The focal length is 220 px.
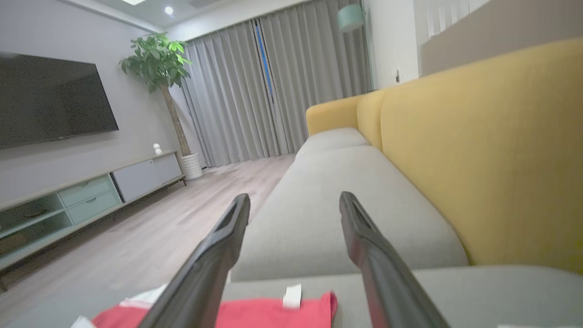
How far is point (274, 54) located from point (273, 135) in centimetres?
118.4

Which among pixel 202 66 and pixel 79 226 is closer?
pixel 79 226

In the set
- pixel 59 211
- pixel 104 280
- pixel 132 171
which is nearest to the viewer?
pixel 104 280

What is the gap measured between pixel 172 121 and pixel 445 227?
3415 mm

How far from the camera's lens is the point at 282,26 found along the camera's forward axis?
3153 mm

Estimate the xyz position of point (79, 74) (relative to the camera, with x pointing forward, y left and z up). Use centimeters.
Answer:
(207.5, 206.3, 104.6)

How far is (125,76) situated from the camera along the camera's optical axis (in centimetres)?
267.3

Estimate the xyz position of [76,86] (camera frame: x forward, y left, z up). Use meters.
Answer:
(2.035, 2.045, 0.907)

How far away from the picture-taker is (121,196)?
208.5 centimetres

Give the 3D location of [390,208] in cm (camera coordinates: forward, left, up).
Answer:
(58.5, -25.7, -7.1)

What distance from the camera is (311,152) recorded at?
1576 mm

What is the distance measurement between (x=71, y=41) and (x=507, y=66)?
3.32m

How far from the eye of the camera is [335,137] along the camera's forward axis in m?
1.95

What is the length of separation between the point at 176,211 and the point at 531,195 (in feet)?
7.37

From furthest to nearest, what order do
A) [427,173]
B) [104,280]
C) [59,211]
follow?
[59,211]
[104,280]
[427,173]

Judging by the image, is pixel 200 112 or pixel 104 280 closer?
pixel 104 280

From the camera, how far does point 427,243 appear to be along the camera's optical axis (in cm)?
46.9

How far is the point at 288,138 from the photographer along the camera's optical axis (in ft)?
11.90

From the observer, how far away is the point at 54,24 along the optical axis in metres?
1.96

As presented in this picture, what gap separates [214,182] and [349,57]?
99.38 inches

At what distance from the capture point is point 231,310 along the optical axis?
1.065 feet

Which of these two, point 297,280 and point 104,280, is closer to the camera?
point 297,280

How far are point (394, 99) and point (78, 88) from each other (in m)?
2.76
